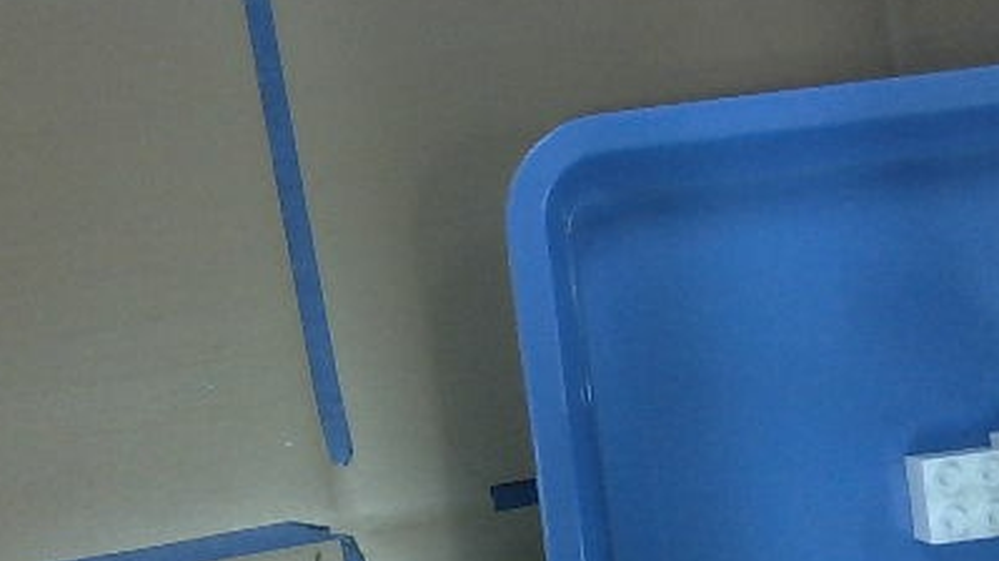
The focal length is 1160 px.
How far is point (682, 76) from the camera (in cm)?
44.8
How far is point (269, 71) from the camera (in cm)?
44.8
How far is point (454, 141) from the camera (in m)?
0.449
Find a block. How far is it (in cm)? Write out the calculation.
Position in the image: (957, 487)
Edge pixels: (956, 451), (965, 540)
Apparent size = √((965 - 956)² + (540 - 451)²) = 89 px
Actual size ≈ 3.3 cm
Distance from the camera = focal length × actual size / apparent size = 1160 × 3.3 / 89 = 43.0 cm
